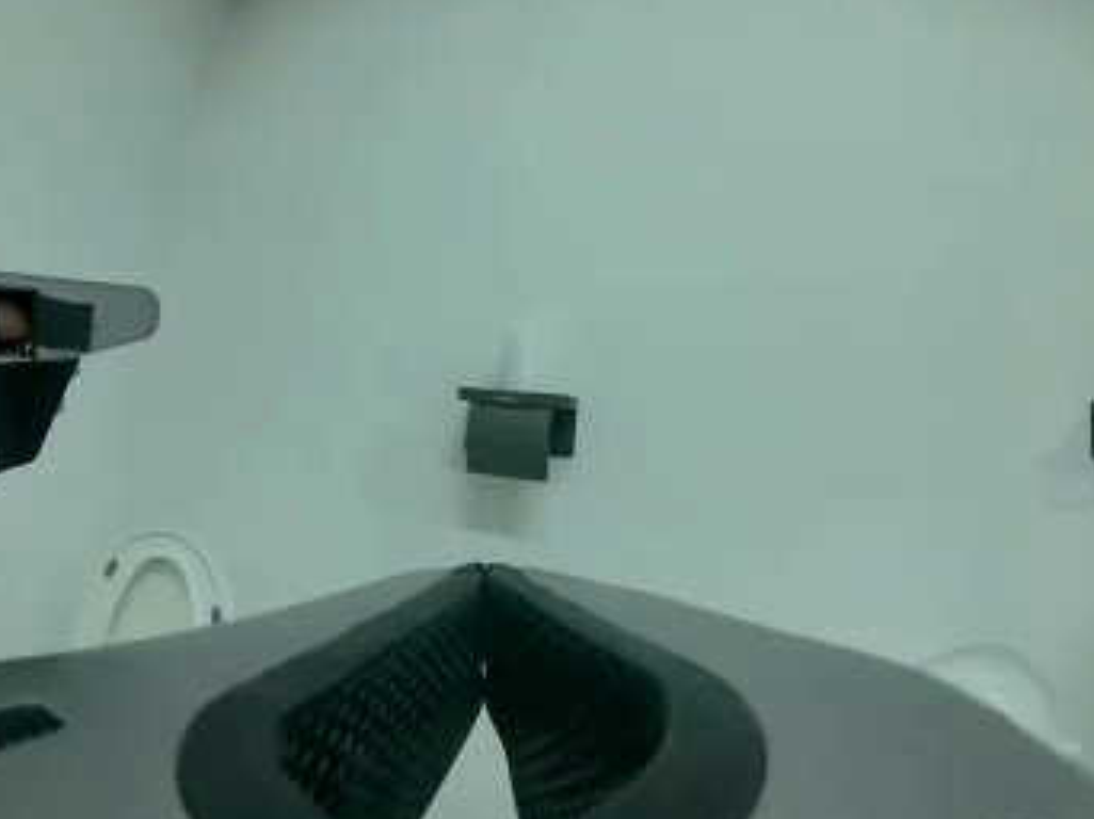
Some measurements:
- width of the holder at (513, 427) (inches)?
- 7.1 inches
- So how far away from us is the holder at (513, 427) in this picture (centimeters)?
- 72.5 centimeters
